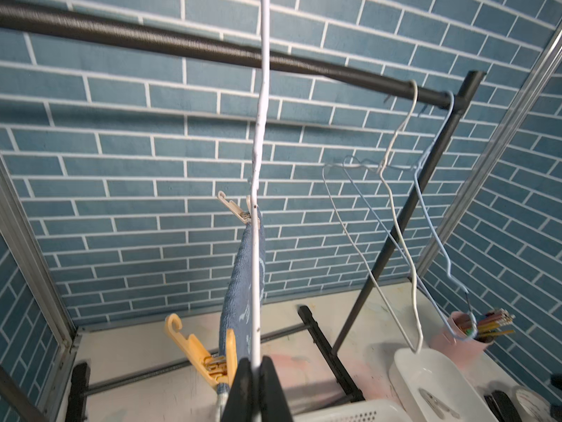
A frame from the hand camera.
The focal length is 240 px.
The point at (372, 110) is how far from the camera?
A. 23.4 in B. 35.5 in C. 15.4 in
A. 23.4 in
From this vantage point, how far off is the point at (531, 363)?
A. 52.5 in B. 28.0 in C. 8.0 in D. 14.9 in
B. 28.0 in
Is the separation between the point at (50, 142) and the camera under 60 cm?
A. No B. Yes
B. Yes
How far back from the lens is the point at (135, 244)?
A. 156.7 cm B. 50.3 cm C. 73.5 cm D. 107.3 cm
B. 50.3 cm
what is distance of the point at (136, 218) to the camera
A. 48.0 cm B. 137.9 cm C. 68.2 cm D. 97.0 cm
A. 48.0 cm
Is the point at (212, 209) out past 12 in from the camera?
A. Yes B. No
A. Yes
